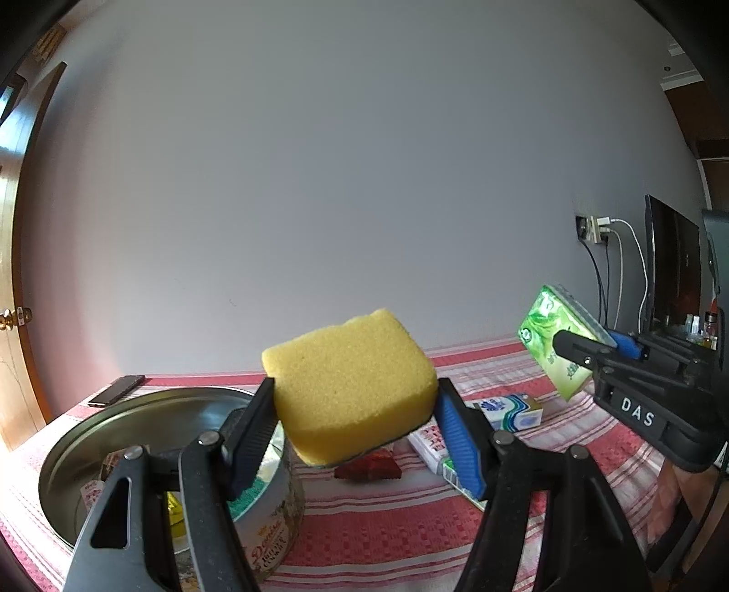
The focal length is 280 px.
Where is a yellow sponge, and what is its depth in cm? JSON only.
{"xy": [355, 385], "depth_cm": 10.5}
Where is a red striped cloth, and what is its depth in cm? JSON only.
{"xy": [403, 535], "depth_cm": 15.1}
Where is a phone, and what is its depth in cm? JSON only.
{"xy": [127, 383], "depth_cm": 43.4}
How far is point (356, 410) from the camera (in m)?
0.096
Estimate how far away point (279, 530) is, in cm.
13.6
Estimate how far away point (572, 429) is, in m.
0.219
